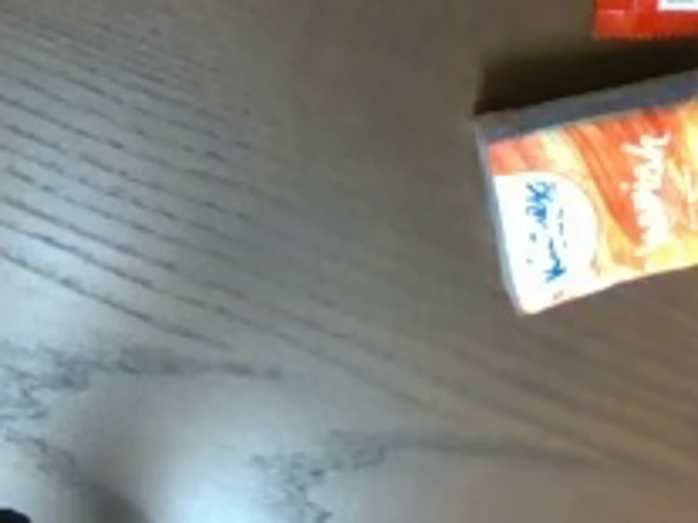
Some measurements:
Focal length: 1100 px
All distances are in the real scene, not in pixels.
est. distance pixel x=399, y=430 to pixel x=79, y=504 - 98 millimeters
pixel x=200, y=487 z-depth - 346 millimeters
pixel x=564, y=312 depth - 333 millimeters
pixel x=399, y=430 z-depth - 344 millimeters
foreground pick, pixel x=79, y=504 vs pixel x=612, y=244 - pixel x=612, y=244
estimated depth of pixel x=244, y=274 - 324 millimeters
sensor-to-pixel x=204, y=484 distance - 346 millimeters
